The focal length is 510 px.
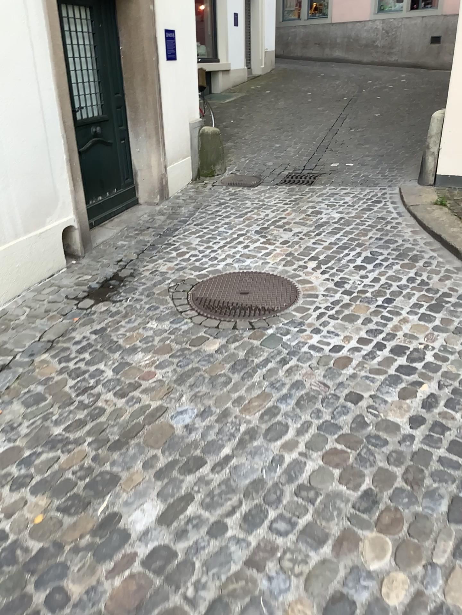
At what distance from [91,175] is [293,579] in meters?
3.86

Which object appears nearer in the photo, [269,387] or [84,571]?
[84,571]

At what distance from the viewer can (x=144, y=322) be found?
3033mm

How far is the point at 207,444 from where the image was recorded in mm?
2059

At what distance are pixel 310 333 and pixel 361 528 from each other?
128 cm

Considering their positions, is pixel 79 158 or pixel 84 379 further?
pixel 79 158

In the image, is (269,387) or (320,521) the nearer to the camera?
(320,521)

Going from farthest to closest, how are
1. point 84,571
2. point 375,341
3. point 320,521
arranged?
point 375,341 > point 320,521 > point 84,571

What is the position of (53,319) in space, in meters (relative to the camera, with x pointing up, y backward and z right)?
(-0.11, -3.08, -1.07)

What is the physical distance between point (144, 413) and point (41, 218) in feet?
6.15

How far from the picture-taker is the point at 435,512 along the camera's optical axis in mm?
1714

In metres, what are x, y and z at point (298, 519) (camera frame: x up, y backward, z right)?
(-0.73, -1.71, 0.23)

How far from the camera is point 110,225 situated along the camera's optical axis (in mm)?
4637

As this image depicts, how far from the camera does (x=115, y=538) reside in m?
1.68

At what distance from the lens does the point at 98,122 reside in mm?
4543

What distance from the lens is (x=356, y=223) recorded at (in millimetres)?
4422

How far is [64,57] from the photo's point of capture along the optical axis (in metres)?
4.12

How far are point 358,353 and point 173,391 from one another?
96cm

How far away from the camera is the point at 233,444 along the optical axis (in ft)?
6.73

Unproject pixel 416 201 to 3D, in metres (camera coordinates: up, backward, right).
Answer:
(0.92, -4.77, 1.74)

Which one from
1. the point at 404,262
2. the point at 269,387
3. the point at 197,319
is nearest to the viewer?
the point at 269,387

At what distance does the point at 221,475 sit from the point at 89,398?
2.63 ft

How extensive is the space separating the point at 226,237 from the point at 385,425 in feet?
8.17
